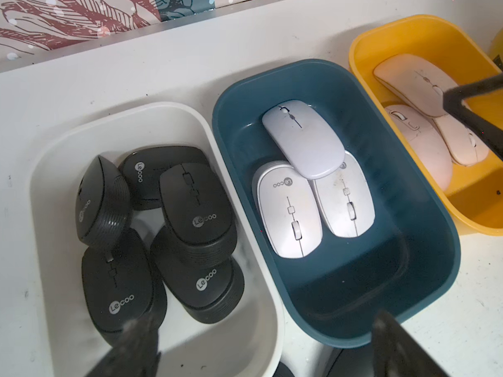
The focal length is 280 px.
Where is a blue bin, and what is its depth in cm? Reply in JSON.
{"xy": [393, 268], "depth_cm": 28.6}
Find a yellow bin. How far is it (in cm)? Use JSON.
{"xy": [495, 199], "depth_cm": 32.8}
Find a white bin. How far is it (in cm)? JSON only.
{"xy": [220, 359], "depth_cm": 24.5}
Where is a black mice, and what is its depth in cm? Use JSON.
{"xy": [123, 287], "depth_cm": 23.8}
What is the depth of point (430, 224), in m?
0.261
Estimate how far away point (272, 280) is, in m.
0.217
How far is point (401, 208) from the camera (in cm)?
29.1
